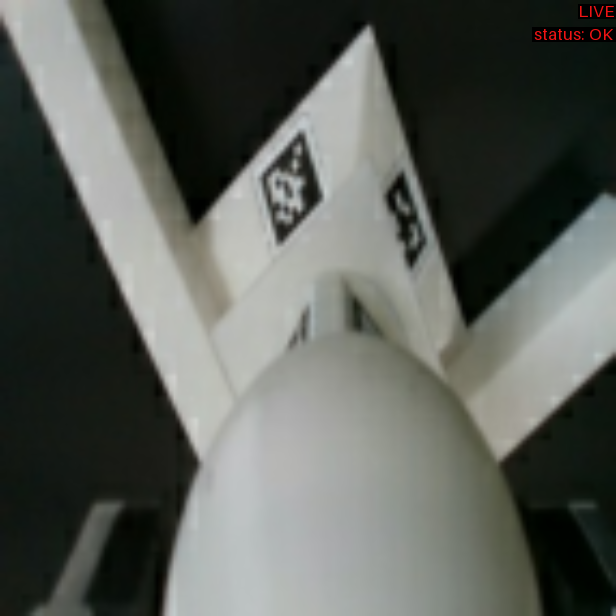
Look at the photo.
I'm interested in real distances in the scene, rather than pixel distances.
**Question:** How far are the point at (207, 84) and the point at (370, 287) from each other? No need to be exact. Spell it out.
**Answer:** nine centimetres

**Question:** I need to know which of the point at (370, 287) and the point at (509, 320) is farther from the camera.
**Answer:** the point at (509, 320)

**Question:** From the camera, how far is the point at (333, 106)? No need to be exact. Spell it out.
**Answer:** seventeen centimetres

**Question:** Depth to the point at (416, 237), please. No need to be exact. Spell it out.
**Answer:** eighteen centimetres

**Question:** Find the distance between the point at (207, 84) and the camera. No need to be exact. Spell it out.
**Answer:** eighteen centimetres

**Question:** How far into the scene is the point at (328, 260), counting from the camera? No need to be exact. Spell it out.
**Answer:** thirteen centimetres

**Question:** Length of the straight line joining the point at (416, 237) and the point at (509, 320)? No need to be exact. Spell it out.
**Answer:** four centimetres

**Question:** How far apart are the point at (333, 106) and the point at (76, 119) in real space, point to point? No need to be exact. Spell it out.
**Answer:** nine centimetres

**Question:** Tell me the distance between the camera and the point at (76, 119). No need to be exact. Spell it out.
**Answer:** fifteen centimetres

